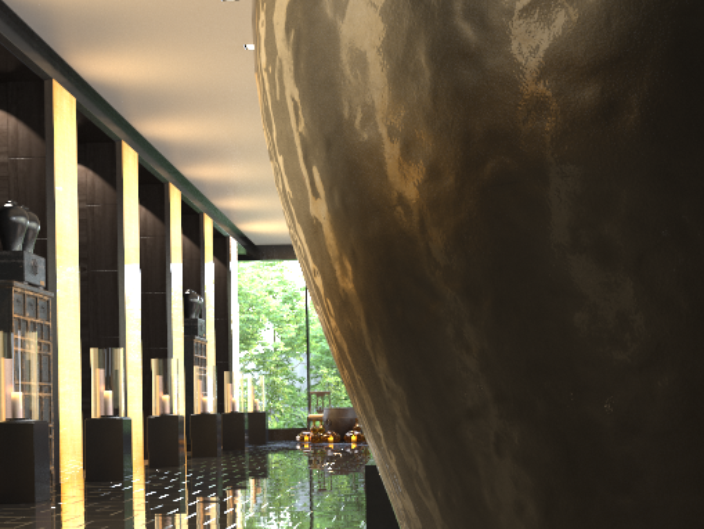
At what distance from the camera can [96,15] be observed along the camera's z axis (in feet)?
38.6

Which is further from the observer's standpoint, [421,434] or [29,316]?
[29,316]

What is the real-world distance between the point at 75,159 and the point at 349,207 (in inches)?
546

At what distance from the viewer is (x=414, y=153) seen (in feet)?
0.84

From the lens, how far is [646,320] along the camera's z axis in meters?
0.23

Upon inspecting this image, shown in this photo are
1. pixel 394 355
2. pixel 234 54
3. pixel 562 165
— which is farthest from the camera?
pixel 234 54

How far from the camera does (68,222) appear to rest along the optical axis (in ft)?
43.9

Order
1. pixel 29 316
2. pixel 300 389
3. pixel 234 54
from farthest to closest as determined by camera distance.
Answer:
pixel 300 389 > pixel 234 54 > pixel 29 316

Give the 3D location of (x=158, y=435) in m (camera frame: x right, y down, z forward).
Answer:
(-2.49, 2.20, 15.75)

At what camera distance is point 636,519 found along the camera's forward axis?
24 cm

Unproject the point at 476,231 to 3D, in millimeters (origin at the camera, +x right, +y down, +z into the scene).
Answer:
(25, -6, 247)

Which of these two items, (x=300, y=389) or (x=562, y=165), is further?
(x=300, y=389)

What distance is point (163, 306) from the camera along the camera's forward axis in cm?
1857

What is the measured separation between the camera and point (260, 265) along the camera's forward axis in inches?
1312

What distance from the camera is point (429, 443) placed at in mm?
280

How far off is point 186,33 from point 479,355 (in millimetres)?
12398

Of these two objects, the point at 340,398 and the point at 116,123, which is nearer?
the point at 116,123

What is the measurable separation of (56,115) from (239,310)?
1709 centimetres

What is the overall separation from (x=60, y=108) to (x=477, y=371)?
13494 mm

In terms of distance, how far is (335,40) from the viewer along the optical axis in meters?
0.27

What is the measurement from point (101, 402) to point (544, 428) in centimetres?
1303

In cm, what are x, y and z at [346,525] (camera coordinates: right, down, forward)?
(-4, 157, 731)

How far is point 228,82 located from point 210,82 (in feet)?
0.65
